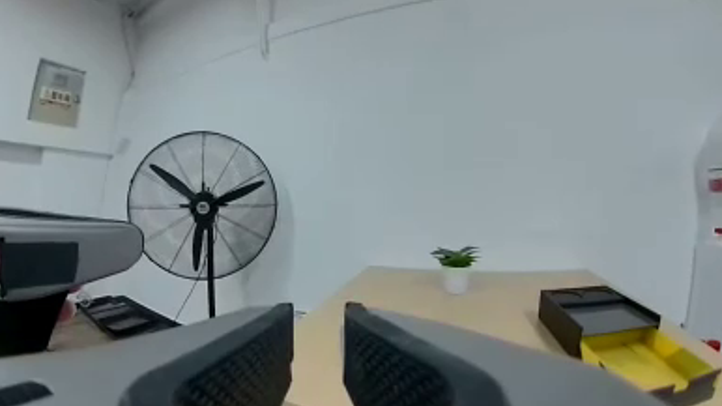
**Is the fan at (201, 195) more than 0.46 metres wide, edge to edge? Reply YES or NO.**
YES

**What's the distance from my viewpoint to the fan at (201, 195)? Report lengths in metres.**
About 1.349 metres.

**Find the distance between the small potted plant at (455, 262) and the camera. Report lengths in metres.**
I'd estimate 0.885 metres.

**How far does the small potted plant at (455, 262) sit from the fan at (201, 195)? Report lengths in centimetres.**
Approximately 117.4 centimetres.

